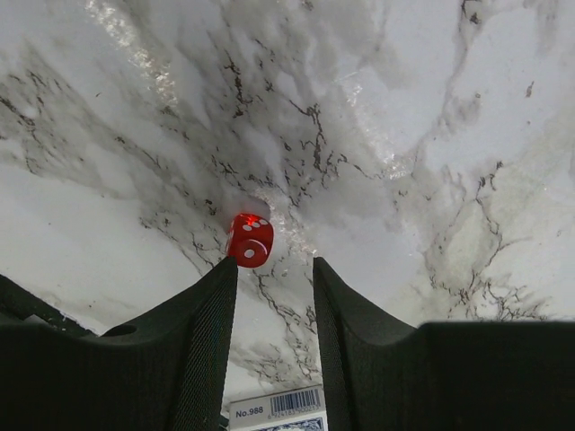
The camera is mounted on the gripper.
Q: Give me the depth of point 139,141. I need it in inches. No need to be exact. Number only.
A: 5
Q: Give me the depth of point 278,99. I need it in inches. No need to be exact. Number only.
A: 5
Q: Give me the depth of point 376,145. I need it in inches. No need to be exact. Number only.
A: 6
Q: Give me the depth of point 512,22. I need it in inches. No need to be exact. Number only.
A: 5
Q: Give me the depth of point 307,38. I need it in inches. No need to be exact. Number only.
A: 5
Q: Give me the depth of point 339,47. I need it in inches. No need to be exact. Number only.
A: 5
